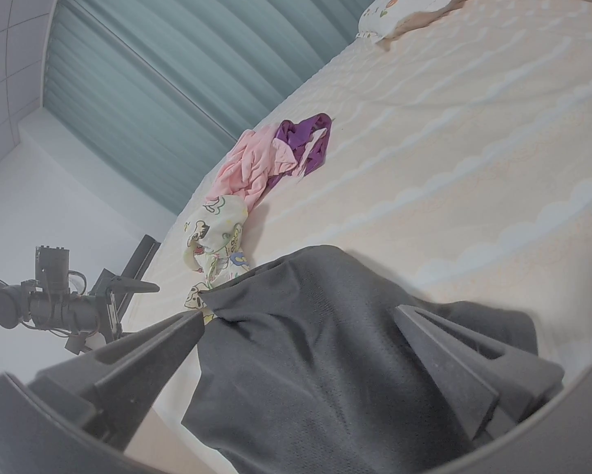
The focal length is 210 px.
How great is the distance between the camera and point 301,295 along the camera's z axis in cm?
18.0

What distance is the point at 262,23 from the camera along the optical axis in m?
0.95

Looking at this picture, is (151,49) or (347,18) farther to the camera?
(151,49)

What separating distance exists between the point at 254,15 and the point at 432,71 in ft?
4.71

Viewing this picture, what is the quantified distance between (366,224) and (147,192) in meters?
3.02

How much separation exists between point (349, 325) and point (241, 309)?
135 mm

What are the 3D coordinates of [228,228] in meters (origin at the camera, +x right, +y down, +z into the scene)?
(-0.104, -0.011, 0.318)

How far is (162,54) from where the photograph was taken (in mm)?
1090

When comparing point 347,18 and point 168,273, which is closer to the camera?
point 168,273

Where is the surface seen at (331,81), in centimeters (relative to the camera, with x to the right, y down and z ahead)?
(11.9, -49.3, 56.3)

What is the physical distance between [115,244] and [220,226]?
279.0cm

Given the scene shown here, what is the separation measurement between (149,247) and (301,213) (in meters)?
2.74

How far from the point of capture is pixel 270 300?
0.20 meters

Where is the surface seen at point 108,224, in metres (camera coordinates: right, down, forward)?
(-2.303, -0.075, 2.060)

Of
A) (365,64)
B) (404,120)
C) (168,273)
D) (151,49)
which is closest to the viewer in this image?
(404,120)

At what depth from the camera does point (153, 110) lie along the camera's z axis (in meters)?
1.48

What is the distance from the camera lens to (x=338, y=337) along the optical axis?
12.7 cm

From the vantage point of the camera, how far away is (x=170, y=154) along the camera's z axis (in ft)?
6.14

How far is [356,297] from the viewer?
0.13 metres

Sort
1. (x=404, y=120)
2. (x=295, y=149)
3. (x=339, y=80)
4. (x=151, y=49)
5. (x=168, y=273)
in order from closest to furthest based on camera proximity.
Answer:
(x=404, y=120), (x=295, y=149), (x=339, y=80), (x=168, y=273), (x=151, y=49)

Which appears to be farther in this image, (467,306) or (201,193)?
(201,193)

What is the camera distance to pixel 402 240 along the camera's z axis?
0.524ft

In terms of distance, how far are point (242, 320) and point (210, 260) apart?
0.13 metres
